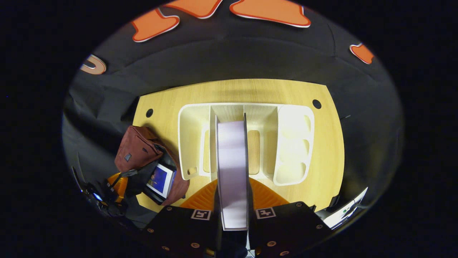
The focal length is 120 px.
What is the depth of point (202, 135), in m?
0.432
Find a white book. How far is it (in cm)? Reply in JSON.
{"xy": [233, 157], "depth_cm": 11.7}
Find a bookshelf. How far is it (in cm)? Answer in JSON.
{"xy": [193, 143], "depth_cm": 37.4}
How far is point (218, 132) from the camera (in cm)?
12.3
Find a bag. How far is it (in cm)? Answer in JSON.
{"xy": [137, 154], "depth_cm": 36.9}
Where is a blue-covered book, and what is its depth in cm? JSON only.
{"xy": [159, 179], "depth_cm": 37.7}
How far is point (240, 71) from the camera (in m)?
0.385
